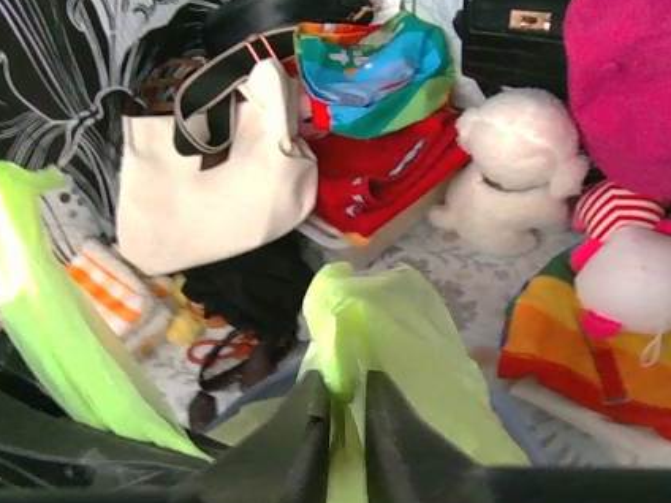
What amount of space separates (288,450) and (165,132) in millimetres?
761

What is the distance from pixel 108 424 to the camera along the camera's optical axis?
0.259m

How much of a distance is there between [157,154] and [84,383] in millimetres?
591

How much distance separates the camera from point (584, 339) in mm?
637

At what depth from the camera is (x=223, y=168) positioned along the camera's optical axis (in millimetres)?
787

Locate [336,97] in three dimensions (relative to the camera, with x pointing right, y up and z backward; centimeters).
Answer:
(0.1, 17.6, -72.5)

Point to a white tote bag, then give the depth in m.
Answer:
(217, 170), 0.791 m

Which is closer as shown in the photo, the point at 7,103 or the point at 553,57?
the point at 553,57

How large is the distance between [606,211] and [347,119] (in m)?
0.311

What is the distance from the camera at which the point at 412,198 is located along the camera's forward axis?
28.33 inches

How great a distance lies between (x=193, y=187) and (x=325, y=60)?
0.746 feet

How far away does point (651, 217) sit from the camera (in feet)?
2.137

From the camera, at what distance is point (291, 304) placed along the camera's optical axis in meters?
0.757

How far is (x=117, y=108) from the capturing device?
0.830 meters

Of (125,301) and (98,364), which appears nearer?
(98,364)

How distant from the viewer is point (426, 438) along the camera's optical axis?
96mm

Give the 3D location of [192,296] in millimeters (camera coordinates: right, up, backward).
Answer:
(-182, -58, -783)

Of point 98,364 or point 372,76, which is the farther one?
point 372,76
